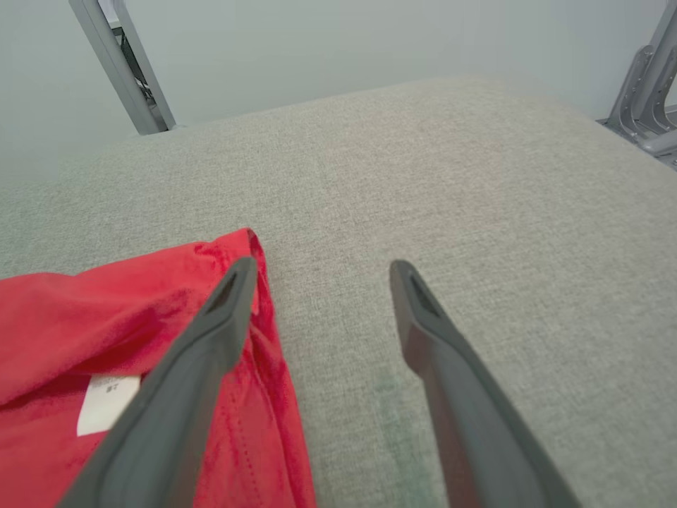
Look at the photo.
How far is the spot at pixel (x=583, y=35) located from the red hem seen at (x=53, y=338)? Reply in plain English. distance from the spot at pixel (x=583, y=35) to the red hem seen at (x=53, y=338) is roughly 36.5in
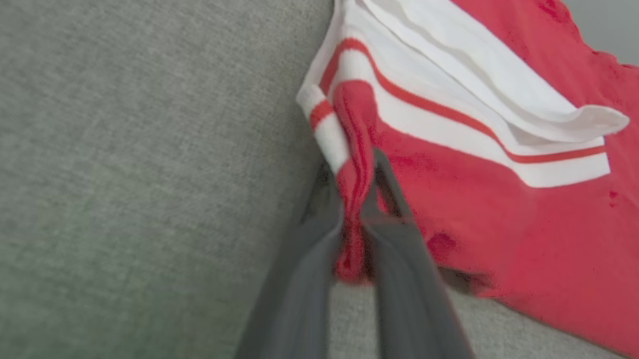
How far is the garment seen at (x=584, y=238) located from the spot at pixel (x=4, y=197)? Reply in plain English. distance from the garment seen at (x=584, y=238) to the spot at pixel (x=4, y=197) is roughly 7.8in
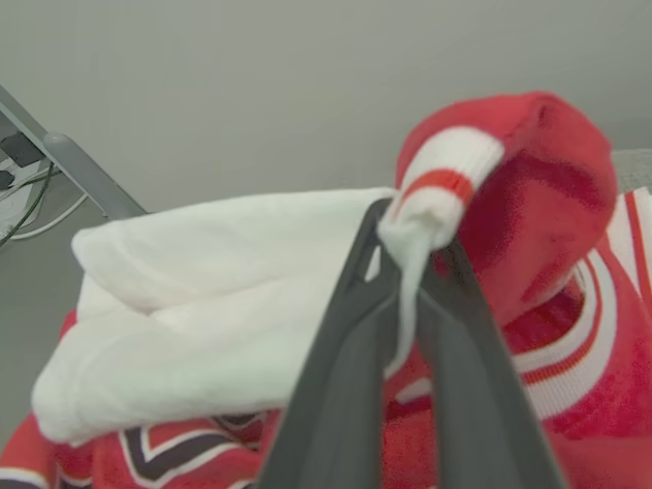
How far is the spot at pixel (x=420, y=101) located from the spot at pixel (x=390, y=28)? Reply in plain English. distance from the spot at pixel (x=420, y=101) to the spot at pixel (x=390, y=28) is roughly 3.7in
